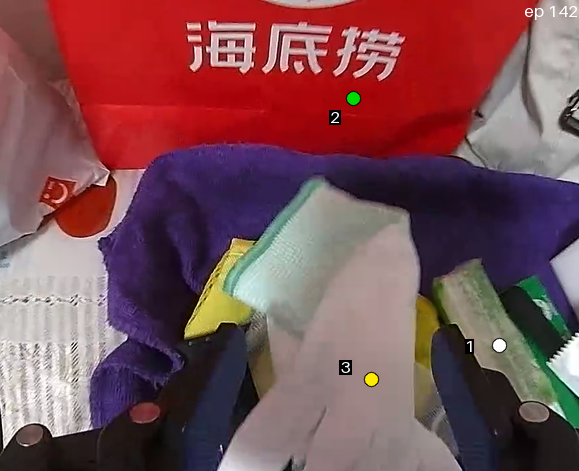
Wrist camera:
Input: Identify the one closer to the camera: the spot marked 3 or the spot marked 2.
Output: the spot marked 3
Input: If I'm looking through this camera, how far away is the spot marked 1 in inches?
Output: about 5.9 in
